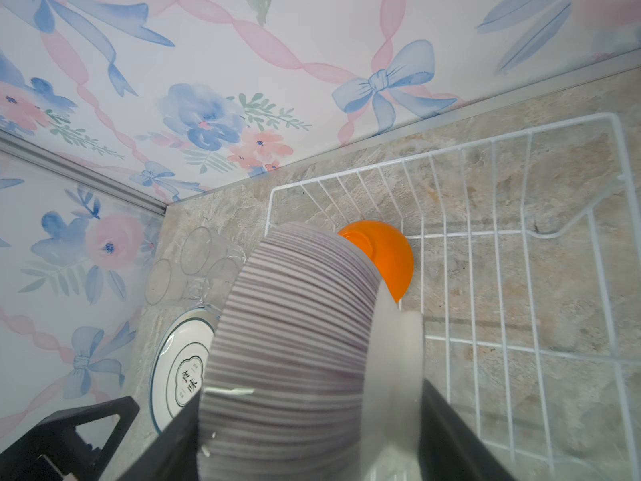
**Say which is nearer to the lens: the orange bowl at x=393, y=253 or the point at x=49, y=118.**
orange bowl at x=393, y=253

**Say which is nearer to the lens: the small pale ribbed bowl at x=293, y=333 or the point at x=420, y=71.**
small pale ribbed bowl at x=293, y=333

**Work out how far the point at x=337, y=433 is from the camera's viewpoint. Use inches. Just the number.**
2.9

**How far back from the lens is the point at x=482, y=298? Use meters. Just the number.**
0.306

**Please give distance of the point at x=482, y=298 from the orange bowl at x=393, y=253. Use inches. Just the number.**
4.4

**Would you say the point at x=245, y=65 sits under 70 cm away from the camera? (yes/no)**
yes

